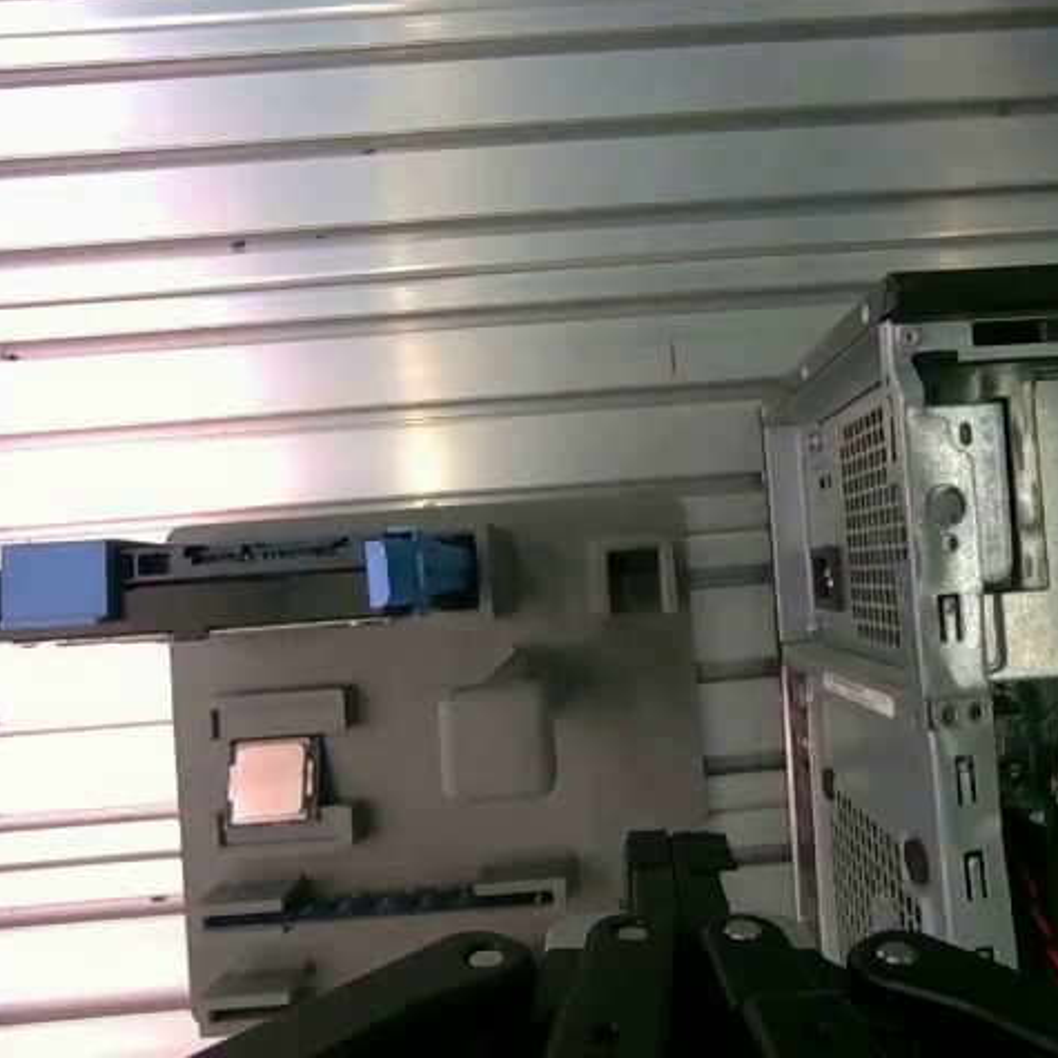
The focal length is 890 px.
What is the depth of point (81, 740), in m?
0.371
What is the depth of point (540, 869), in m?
0.355
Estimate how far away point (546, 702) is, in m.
0.234
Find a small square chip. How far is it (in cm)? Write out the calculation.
Location: (275, 782)
Edge pixels: (228, 781), (315, 781)
Size in the image = 315 − 228 = 87 px
Actual size ≈ 3.5 cm
Depth = focal length × actual size / size in the image = 890 × 3.5 / 87 = 35.8 cm
